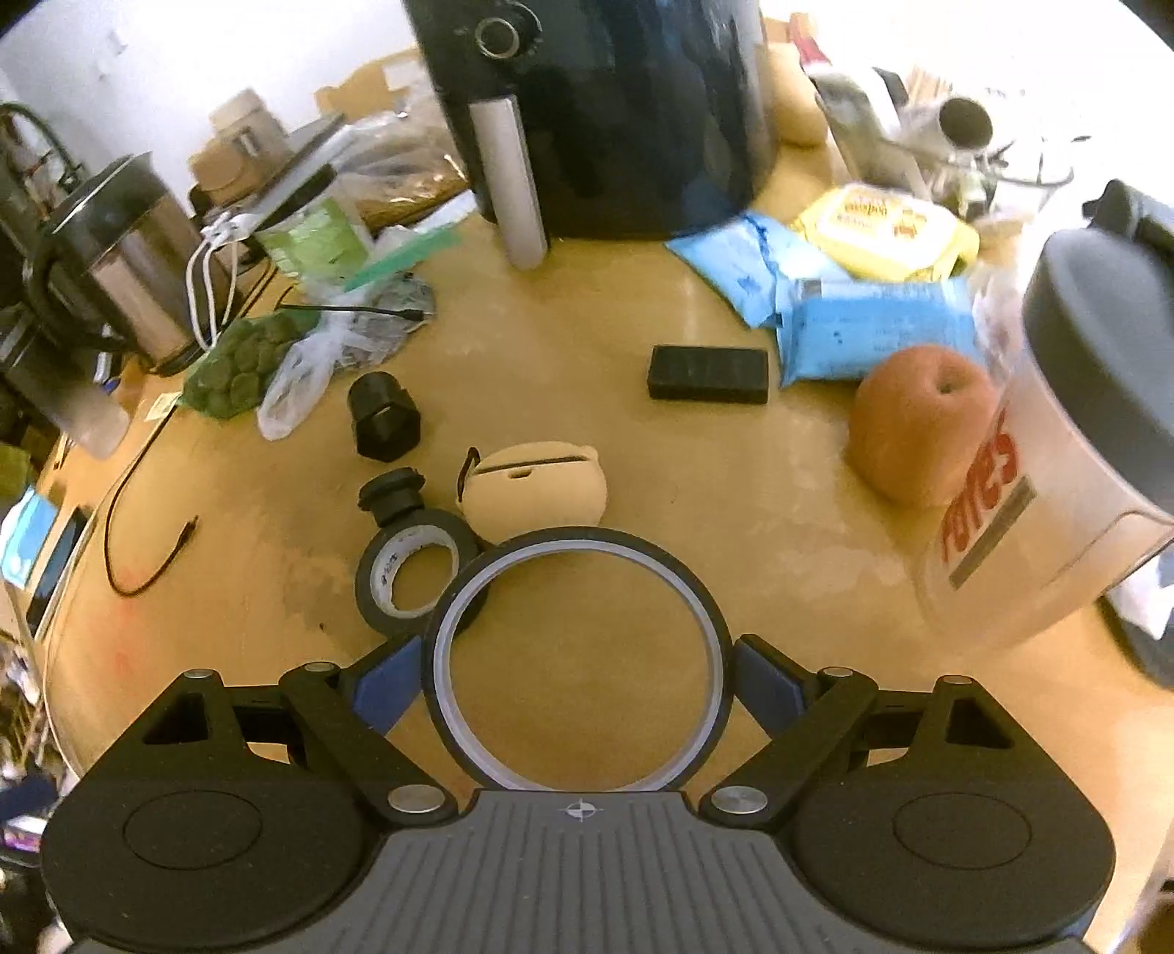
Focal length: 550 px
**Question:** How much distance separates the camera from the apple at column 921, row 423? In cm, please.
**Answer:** 20.2 cm

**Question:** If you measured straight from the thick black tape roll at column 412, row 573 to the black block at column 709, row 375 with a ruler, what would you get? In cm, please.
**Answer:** 19.8 cm

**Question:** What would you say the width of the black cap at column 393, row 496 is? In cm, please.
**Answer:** 2.5 cm

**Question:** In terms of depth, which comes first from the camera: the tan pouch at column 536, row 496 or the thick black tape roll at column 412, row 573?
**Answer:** the tan pouch

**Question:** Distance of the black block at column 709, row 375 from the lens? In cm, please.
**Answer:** 29.5 cm

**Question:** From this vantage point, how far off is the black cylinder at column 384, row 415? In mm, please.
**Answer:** 310 mm

